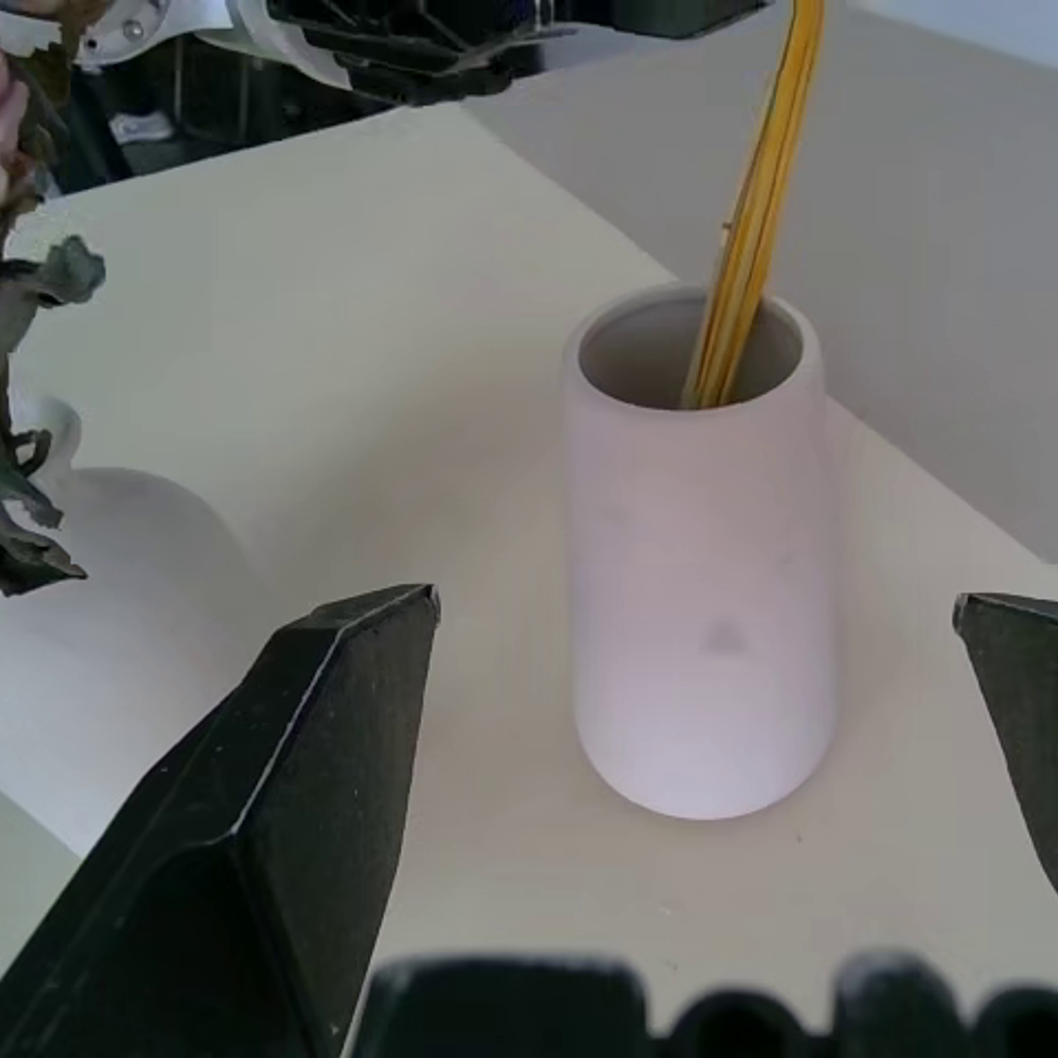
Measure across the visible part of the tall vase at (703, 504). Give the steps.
Actual size ≈ 14.7 cm
Edge pixels: (699, 289), (709, 818)
Size in the image = √((709 - 699)² + (818 - 289)²) = 529 px
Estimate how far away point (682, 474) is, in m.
0.185
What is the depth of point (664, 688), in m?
0.227
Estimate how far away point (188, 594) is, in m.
0.211
